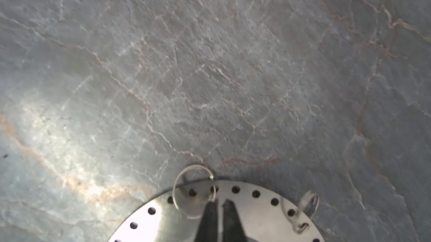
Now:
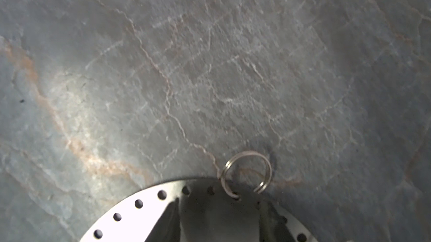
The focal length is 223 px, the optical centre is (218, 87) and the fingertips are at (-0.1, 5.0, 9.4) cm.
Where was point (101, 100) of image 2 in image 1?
[85, 135]
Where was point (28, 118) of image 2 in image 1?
[17, 170]
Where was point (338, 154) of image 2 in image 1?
[303, 127]
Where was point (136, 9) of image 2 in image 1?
[97, 41]
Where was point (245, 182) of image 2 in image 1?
[232, 171]
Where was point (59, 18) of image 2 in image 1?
[20, 66]
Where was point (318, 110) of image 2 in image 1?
[281, 95]
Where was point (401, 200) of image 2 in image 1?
[355, 150]
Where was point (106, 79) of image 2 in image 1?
[85, 114]
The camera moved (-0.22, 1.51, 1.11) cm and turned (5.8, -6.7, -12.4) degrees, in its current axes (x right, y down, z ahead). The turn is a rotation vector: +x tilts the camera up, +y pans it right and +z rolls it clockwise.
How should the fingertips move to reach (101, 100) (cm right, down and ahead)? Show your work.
Match in image 1: (85, 135)
Lens distortion: small
With the camera's turn undone = (85, 135) rotated by (-5.8, 6.7, 12.4) degrees = (107, 129)
Disparity in y = 129 − 100 = 29 px
Pixels from centre = 129 − 87 = 42 px
Depth = (focal length × move down − pixels from centre × move ahead) / disparity = (223 × 1.51 − 42 × 1.11) / 29 = (336.73 − 46.62) / 29 = 290.11 / 29 = 10.0 cm
Right of the camera = (x − centre x) × depth / focal length = (101 − 218) × 10.0 / 223 = -5.2 cm
Down from the camera = (y − centre y) × depth / focal length = (100 − 87) × 10.0 / 223 = 0.6 cm
From the fingertips = (right, down, depth) − fingertips = (-5.2, 0.6, 10.0) − (-0.1, 5.0, 9.4) = (-5.1, -4.4, 0.6) cm
Is that point where the fingertips would close? no
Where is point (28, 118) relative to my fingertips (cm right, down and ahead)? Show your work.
Match in image 1: (17, 170)
Lens distortion: small, but non-square pixels can throw off triangulation
Estimated depth ≈ 10.7 cm
Right of the camera = (x − centre x) × depth / focal length = (28 − 218) × 10.7 / 223 = -9.1 cm
Down from the camera = (y − centre y) × depth / focal length = (118 − 87) × 10.7 / 223 = 1.5 cm
From the fingertips = (right, down, depth) − fingertips = (-9.1, 1.5, 10.7) − (-0.1, 5.0, 9.4) = (-9.0, -3.5, 1.3) cm
Is that point where the fingertips would close? no
